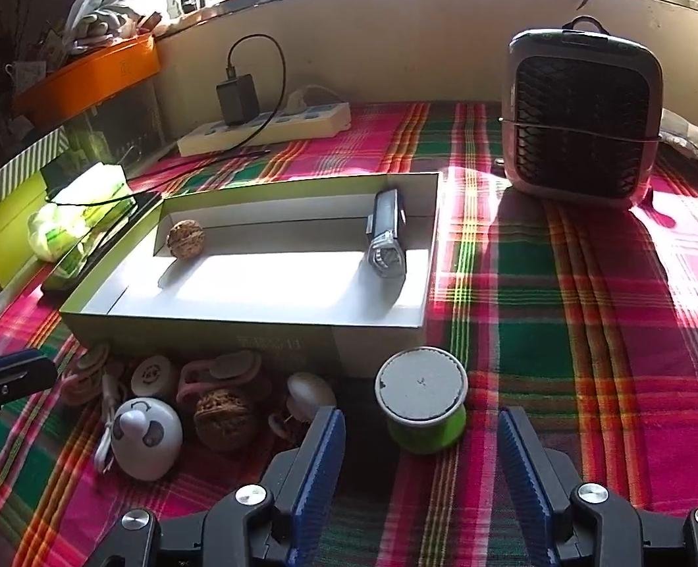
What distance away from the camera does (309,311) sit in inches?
9.07

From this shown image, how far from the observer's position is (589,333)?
179 mm

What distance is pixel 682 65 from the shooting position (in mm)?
364

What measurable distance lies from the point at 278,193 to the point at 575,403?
9.72 inches

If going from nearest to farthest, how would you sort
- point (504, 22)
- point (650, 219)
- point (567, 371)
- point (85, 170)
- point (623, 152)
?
point (567, 371), point (623, 152), point (650, 219), point (504, 22), point (85, 170)

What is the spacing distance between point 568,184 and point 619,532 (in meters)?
0.261

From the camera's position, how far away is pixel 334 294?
0.237 meters

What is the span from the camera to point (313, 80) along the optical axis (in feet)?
1.866

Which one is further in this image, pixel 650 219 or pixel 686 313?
pixel 650 219

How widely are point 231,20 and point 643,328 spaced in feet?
2.221

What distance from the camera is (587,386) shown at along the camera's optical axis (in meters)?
0.157

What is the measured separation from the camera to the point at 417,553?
12.1 cm

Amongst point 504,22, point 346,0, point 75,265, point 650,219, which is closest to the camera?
point 650,219

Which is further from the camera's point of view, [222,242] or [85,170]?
[85,170]

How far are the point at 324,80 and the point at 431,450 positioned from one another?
1.856ft

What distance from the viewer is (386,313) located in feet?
0.711

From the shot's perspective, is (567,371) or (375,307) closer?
(567,371)

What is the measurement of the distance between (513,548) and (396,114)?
0.517 m

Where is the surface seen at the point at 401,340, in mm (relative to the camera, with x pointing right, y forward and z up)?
(21, 162, -23)

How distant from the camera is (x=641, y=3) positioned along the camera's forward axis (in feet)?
1.125

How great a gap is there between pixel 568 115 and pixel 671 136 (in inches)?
7.64

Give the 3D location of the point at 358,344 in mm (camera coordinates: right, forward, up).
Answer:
(4, 168, -25)

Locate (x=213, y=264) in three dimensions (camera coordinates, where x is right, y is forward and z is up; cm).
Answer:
(-10.2, 29.0, 1.5)
